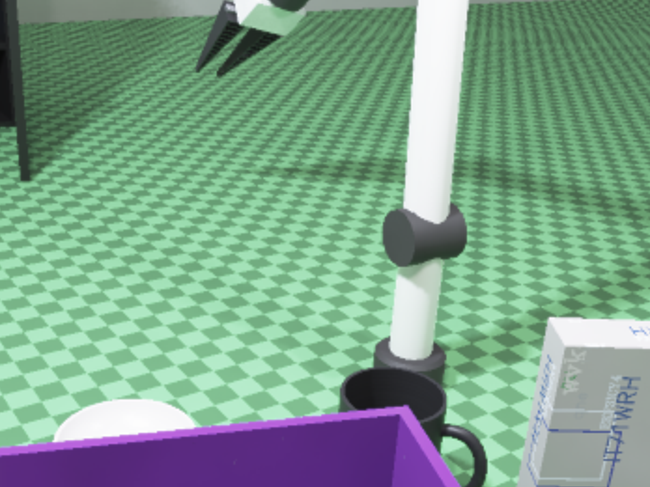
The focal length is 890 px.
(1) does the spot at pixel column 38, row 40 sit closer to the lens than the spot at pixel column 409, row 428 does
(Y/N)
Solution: N
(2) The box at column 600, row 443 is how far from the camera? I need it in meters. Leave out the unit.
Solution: 0.592
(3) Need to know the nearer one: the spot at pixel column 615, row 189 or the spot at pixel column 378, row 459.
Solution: spot at pixel column 378, row 459
